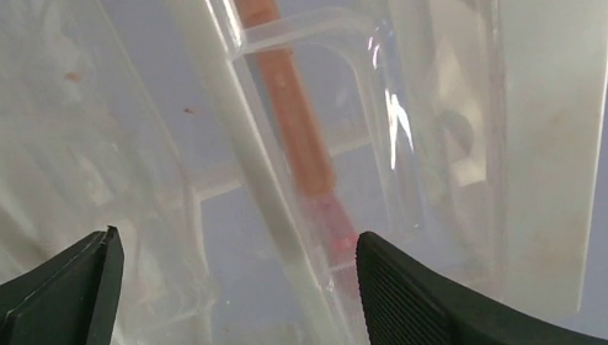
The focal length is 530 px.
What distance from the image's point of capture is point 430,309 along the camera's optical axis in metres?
0.093

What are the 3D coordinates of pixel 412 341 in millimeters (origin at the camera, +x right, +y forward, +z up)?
(20, 101, -31)

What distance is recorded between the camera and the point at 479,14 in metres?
0.126

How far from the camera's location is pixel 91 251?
0.387ft

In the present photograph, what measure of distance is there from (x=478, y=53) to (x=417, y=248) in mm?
108

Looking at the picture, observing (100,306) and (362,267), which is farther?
(362,267)

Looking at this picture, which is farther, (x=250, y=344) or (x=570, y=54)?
(x=250, y=344)

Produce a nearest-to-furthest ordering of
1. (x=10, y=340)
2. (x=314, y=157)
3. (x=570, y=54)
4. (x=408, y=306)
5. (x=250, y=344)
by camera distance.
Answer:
1. (x=10, y=340)
2. (x=408, y=306)
3. (x=570, y=54)
4. (x=314, y=157)
5. (x=250, y=344)

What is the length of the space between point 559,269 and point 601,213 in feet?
1.316

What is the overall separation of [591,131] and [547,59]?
0.029 metres

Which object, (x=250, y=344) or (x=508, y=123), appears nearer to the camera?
(x=508, y=123)

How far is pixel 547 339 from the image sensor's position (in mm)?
75

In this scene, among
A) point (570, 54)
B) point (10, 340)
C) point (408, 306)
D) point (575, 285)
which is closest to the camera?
point (10, 340)

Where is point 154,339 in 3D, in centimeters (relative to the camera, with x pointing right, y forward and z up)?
(-5.4, 18.6, -6.0)

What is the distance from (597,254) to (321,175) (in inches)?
18.01

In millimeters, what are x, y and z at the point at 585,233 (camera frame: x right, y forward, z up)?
(86, 174, -19)

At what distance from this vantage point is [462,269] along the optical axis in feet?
0.676

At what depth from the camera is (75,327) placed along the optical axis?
10.4 centimetres

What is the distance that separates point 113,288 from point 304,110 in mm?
79

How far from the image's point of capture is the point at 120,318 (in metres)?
0.166

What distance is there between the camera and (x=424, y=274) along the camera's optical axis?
109mm

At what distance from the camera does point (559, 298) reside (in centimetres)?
19.7
